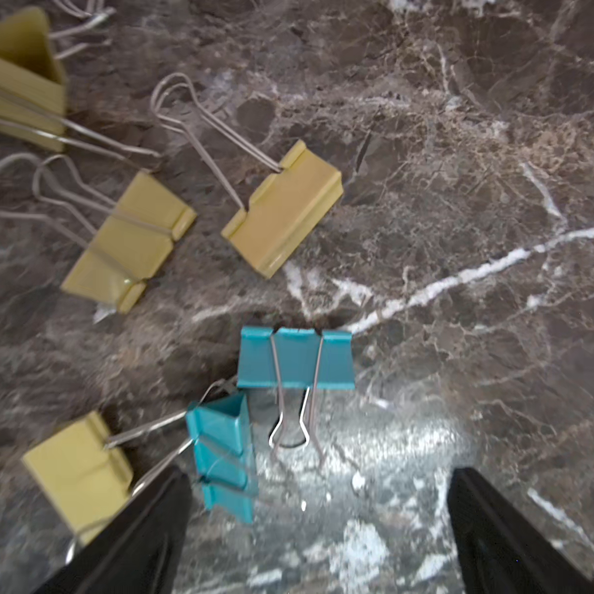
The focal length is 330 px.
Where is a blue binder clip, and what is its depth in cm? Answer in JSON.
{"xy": [285, 357], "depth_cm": 14.7}
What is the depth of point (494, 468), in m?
0.185
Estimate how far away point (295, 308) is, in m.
0.158
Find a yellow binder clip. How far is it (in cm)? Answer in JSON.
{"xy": [298, 192], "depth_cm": 13.9}
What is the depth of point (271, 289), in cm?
15.5
